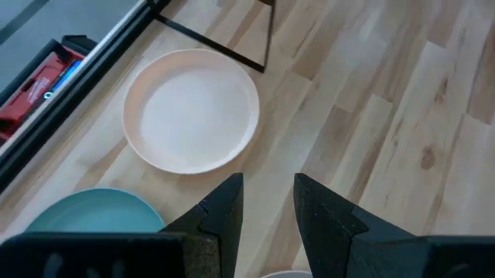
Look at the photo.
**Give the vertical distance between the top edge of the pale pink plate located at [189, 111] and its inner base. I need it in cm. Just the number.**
1.6

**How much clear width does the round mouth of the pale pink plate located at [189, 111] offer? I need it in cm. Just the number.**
17.8

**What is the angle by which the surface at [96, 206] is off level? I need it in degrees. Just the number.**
21

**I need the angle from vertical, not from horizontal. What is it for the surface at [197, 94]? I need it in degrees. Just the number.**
90

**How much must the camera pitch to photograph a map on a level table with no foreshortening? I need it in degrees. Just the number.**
18

